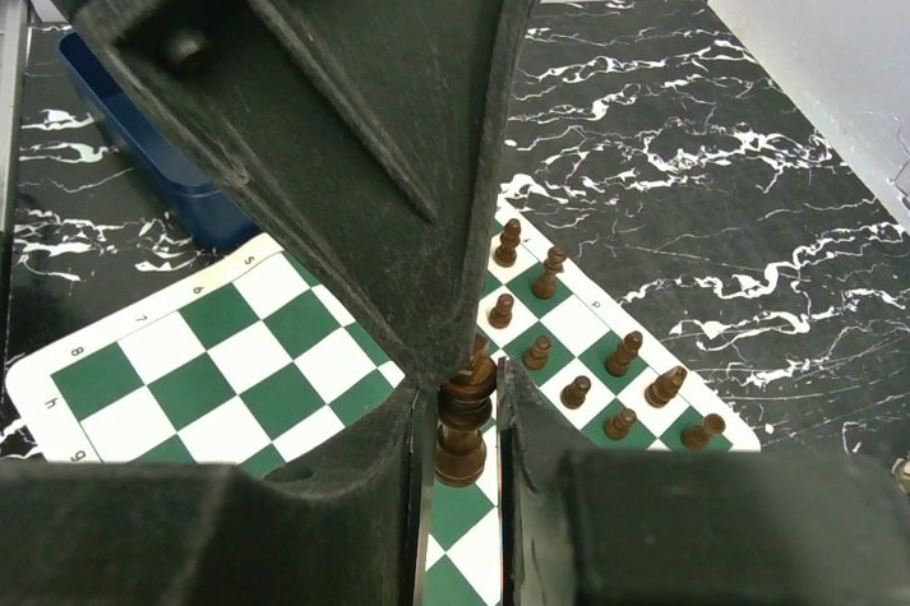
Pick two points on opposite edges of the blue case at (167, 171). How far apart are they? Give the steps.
Actual size: about 16.7 cm
Edge pixels: (61, 58), (237, 245)
Size in pixels = sqrt((237 - 61)^2 + (245 - 58)^2) = 257 px
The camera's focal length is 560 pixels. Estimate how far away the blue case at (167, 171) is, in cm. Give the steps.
Depth = focal length * actual size / size in pixels = 560 * 16.7 / 257 = 36.4 cm
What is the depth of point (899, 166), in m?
0.530
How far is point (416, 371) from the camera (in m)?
0.111
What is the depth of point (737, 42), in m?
0.638
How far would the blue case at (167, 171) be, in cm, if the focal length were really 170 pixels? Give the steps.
Depth = focal length * actual size / size in pixels = 170 * 16.7 / 257 = 11.0 cm
